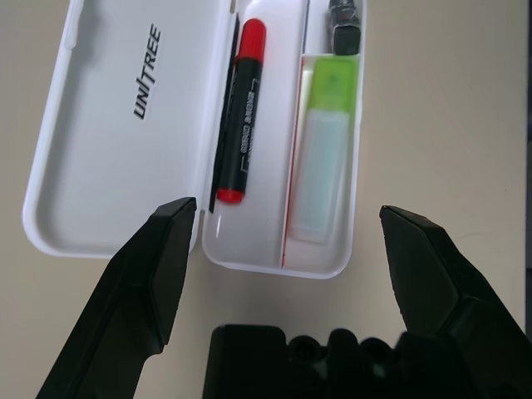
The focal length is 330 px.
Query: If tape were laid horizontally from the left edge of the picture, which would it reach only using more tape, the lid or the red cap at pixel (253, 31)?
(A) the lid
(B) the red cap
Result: (B) the red cap
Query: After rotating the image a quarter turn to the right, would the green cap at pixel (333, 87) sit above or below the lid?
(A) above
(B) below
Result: (B) below
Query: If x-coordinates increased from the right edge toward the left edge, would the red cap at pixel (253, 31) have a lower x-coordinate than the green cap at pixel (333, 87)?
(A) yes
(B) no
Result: (B) no
